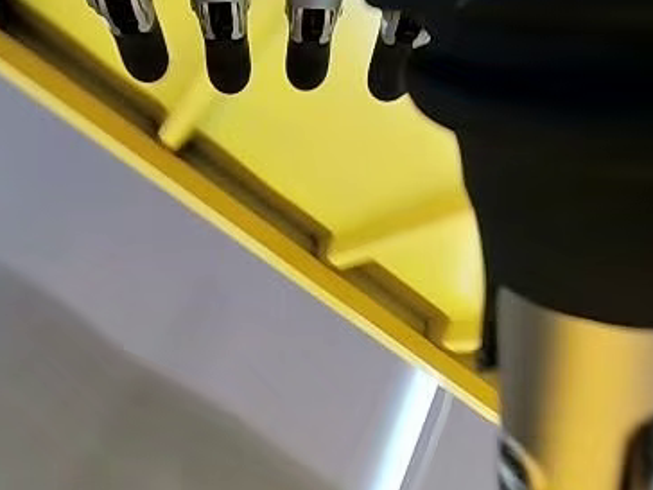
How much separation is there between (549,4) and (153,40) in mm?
132

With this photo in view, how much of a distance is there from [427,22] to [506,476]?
2.68 inches

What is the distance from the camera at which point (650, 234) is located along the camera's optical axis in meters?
0.060

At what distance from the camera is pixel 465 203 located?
1.385 feet

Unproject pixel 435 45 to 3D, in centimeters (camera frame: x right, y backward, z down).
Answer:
(1.2, -6.3, -2.2)

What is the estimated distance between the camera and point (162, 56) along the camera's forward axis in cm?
16.8

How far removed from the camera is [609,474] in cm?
8.0

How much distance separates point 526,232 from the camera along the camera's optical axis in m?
0.065

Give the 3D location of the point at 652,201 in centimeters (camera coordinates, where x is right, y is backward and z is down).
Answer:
(3.0, -5.7, -0.4)

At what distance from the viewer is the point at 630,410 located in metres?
0.073

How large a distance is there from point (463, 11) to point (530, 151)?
0.050 feet

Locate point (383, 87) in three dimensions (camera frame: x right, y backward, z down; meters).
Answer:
(0.018, -0.181, -0.051)

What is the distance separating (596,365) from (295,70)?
0.485 ft

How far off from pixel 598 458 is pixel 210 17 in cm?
14.5

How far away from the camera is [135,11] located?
13.8 centimetres

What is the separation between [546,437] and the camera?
8.0 cm

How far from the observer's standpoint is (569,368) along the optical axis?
72mm
